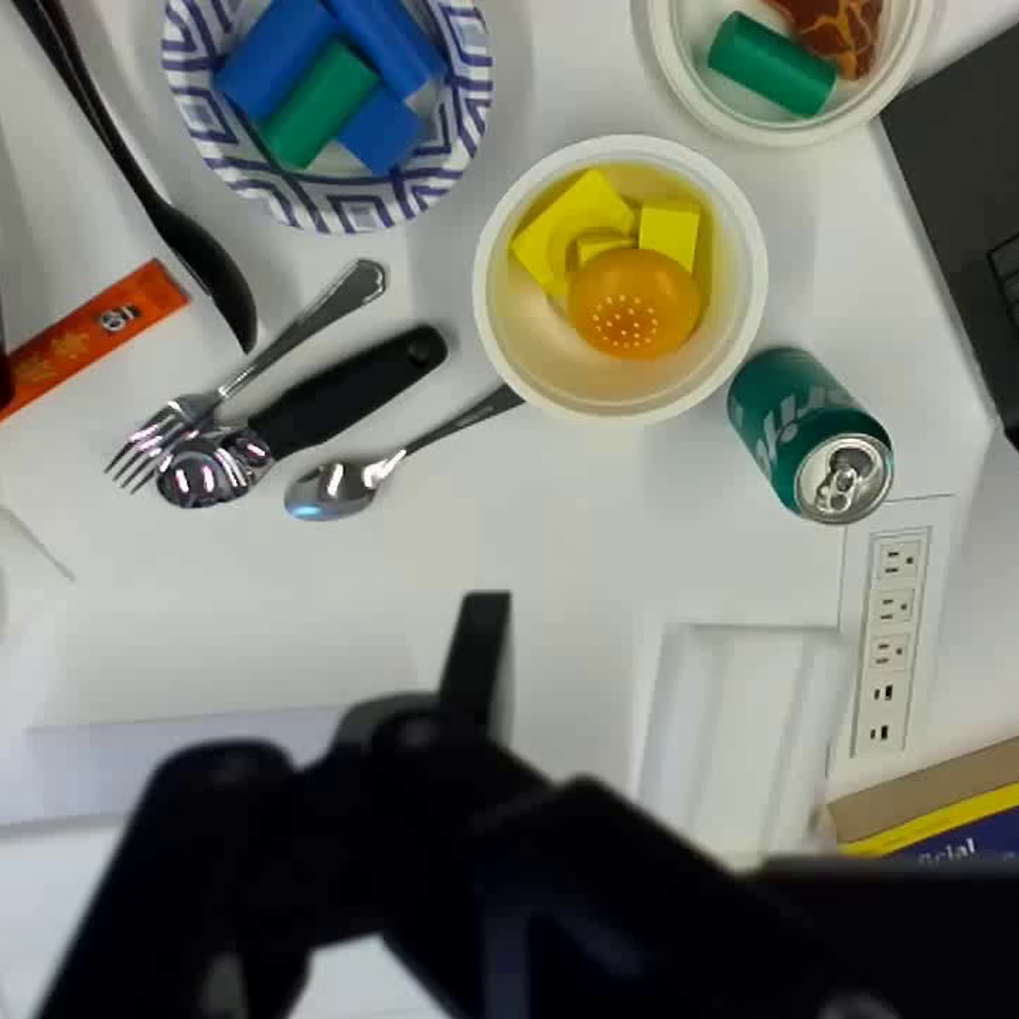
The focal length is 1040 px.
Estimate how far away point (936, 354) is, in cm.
64.6
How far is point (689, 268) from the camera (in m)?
0.560
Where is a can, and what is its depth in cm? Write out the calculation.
Location: (817, 440)
Edge pixels: (767, 479), (849, 396)
Size in pixels = √((849 - 767)² + (479 - 396)²) = 117 px
Real size ≈ 6.1 cm
Depth = focal length · real size / size in pixels = 1040 · 6.1 / 117 = 54.2 cm
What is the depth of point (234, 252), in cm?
56.2
